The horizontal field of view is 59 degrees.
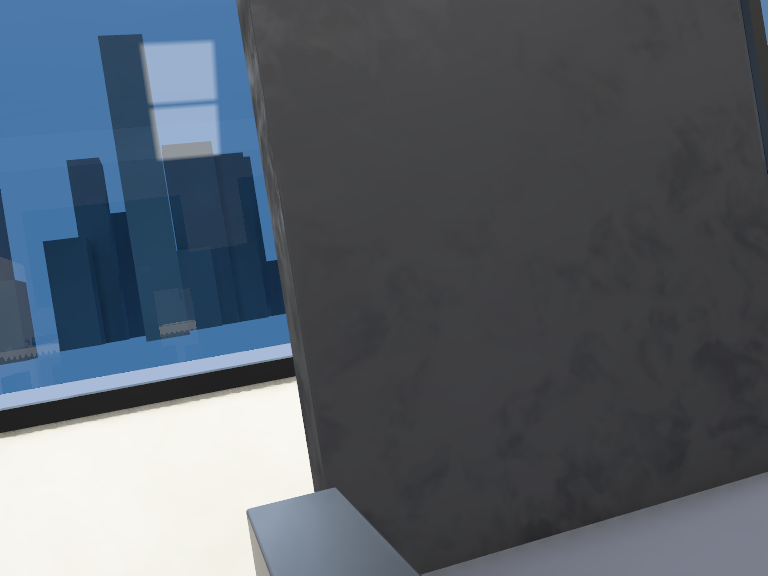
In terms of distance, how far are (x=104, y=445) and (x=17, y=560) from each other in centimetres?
30.7

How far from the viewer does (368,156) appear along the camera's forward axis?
0.51 m

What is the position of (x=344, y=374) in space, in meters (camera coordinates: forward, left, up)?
(0.495, 0.029, -0.063)

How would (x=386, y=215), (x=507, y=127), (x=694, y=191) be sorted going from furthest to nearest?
(x=694, y=191)
(x=507, y=127)
(x=386, y=215)

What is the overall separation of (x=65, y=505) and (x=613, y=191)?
149.7 centimetres

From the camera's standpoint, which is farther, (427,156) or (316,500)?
(427,156)

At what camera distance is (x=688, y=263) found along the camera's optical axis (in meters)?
0.59

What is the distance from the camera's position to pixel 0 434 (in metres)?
1.55

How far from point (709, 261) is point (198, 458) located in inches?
54.44

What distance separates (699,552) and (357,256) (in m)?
0.32

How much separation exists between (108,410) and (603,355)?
136.2 cm

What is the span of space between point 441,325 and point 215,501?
1.35 m

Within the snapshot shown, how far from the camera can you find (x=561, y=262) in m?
0.55

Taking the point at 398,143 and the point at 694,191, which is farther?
the point at 694,191

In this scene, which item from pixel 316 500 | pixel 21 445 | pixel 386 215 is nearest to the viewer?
pixel 316 500

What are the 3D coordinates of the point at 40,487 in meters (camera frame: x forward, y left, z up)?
(1.573, 0.790, -0.459)

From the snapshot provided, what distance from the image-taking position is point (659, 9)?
1.942 ft

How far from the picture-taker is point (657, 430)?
572 mm

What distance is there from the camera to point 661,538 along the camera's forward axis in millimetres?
502

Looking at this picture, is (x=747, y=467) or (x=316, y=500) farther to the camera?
(x=747, y=467)

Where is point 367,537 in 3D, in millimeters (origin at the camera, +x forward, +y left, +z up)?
(347, 8, -127)

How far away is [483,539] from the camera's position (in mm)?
521

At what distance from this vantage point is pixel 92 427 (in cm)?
161.1
